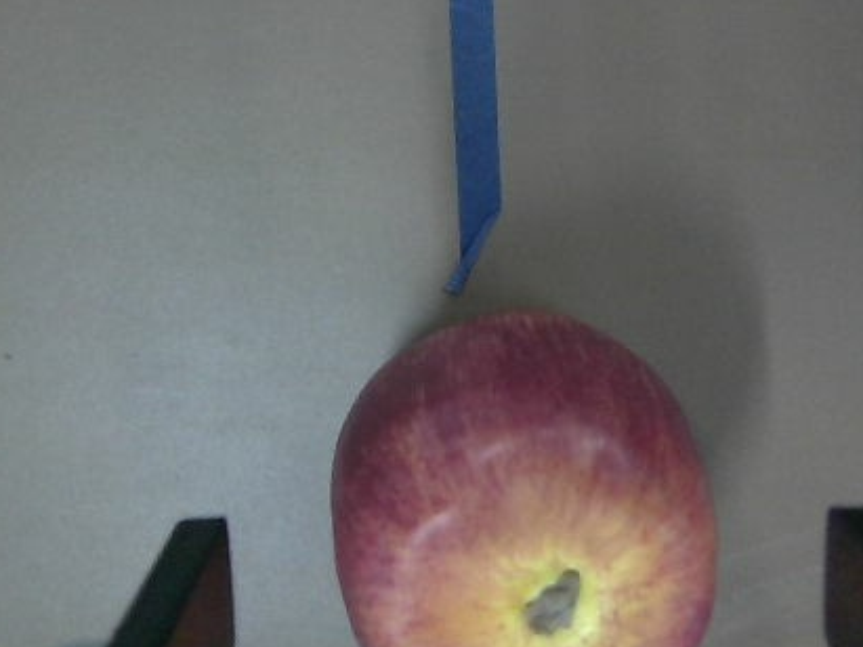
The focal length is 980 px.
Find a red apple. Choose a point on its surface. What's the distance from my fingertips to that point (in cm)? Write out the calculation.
Where the fingertips would meet: at (522, 535), depth ≈ 16.0 cm
Red apple: at (525, 526), depth ≈ 16.9 cm
Ahead = object depth − fingertip depth = 16.9 − 16.0 = 0.9 cm
Right of the fingertips ≈ 0.1 cm
Down from the fingertips ≈ 0.2 cm
Distance = √(ahead² + right² + down²) = √(0.9² + 0.1² + 0.2²) = 0.9 cm
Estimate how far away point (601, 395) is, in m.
0.181
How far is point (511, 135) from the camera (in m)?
0.220
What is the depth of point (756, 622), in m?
0.227
